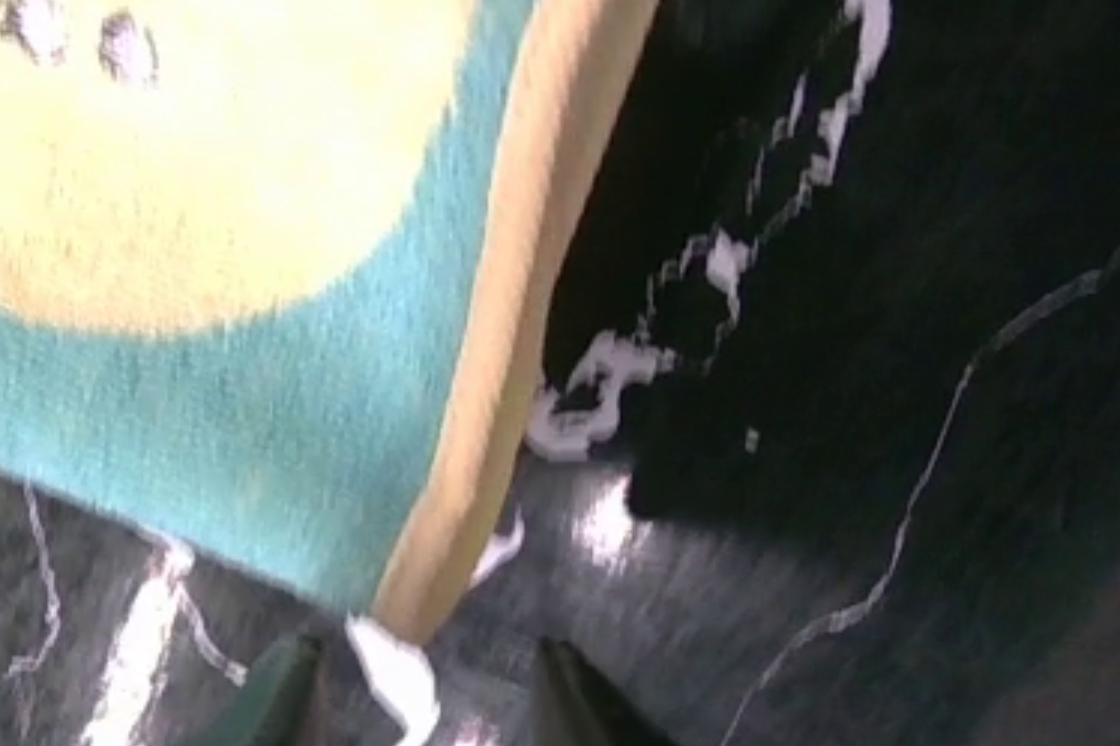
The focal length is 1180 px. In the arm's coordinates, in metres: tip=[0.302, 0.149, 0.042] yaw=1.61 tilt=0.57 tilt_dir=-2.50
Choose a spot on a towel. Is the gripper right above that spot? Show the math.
Towel: at (124, 130)
Where the gripper would land: (504, 552)
Error right in the image ≈ -0.043 m
Error up in the image ≈ 0.063 m
Image right, in the arm's axes = (cos(yaw), sin(yaw)) = (cos(1.61), sin(1.61)) = (-0.039, 0.999)
Image up, in the arm's axes = (-sin(yaw), cos(yaw)) = (-0.999, -0.039)
Move = error right · image right + error up · image up = -0.043 · (-0.039, 0.999) + 0.063 · (-0.999, -0.039) = (-0.061, -0.045) m
Goal = tip + move = (0.302, 0.149) + (-0.061, -0.045) = (0.241, 0.104) m
Distance to move = √((-0.061)² + (-0.045)²) = 0.076 m
Lined up (within 0.02 m)? 0.076 ≥ 0.02, so no
